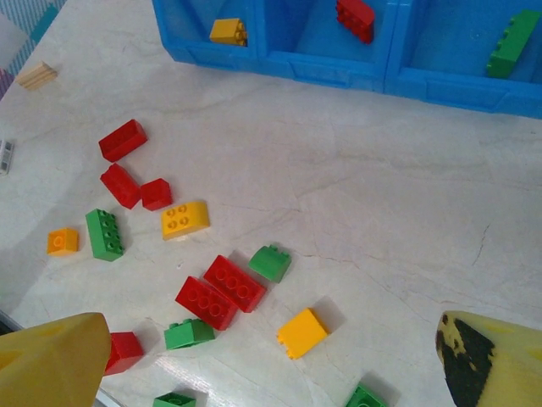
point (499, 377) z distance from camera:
6.9 centimeters
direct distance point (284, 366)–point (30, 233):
42.1 centimeters
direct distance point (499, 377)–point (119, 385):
41.6 centimeters
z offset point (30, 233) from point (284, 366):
15.7 centimeters
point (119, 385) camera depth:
37.9 centimeters
